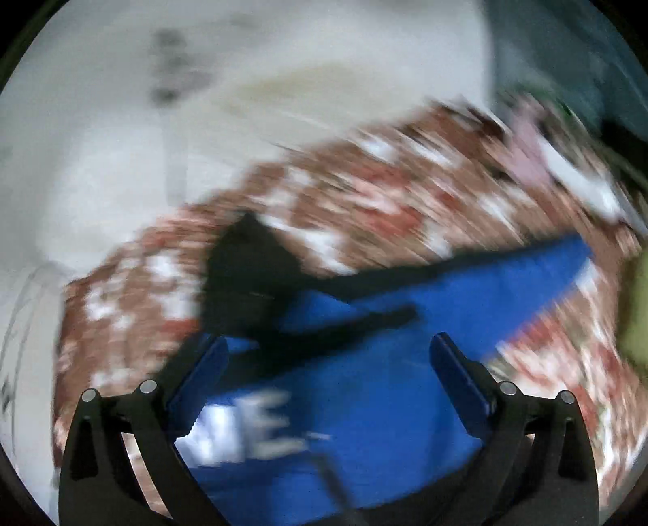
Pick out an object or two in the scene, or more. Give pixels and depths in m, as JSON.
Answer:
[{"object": "blue garment", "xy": [364, 396], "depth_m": 0.315}]

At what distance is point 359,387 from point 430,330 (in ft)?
0.458

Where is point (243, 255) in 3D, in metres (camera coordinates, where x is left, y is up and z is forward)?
(0.175, 0.023, 0.495)

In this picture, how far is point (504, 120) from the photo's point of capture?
2.161ft

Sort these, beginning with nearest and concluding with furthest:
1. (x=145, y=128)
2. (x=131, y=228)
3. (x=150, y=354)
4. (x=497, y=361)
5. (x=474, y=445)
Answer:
(x=474, y=445), (x=497, y=361), (x=150, y=354), (x=145, y=128), (x=131, y=228)

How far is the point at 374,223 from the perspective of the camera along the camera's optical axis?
0.566 metres

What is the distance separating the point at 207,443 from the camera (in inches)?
11.30

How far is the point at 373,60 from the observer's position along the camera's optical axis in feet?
1.966

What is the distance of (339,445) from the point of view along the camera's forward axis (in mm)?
275

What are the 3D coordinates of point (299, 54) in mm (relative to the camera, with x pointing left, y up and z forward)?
(85, 626, 529)

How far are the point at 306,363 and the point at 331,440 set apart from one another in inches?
5.03

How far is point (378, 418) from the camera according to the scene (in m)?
0.290

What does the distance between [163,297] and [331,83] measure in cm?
78.7

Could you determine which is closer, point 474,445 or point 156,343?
point 474,445

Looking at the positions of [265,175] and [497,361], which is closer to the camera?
[497,361]

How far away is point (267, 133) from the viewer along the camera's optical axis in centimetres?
67.9

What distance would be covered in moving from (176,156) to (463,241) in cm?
82.1

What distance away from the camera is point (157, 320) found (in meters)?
0.487
